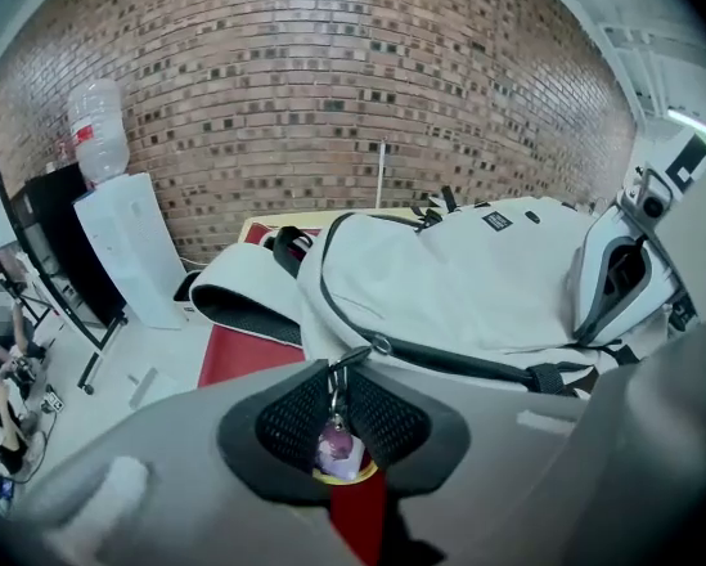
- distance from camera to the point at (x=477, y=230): 26.3 centimetres
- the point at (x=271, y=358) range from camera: 17.3 centimetres
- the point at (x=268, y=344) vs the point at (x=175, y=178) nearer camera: The point at (x=268, y=344)
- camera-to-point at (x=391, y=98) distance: 67.9 centimetres
